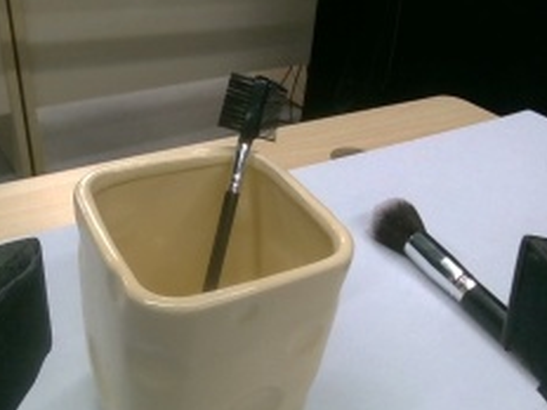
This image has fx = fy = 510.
shallower of the surface at (166,321) and the surface at (472,166) ... the surface at (166,321)
the surface at (24,154) depth from viewpoint ... 1.416 metres
farther object (the surface at (43,375) | the surface at (55,17)) ... the surface at (55,17)
camera-to-surface at (350,394) distance ... 0.252 metres
